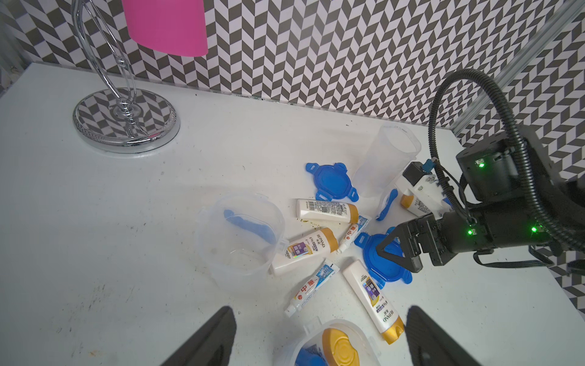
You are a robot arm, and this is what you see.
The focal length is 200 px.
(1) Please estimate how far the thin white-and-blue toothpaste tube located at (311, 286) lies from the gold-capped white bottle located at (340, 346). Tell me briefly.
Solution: Straight line: 12.8 centimeters.
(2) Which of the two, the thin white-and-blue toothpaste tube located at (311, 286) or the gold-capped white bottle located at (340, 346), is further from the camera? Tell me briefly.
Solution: The thin white-and-blue toothpaste tube is more distant.
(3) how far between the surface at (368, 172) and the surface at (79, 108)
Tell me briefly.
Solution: Estimated: 53.3 centimeters.
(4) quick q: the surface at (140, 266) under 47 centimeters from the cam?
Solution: Yes.
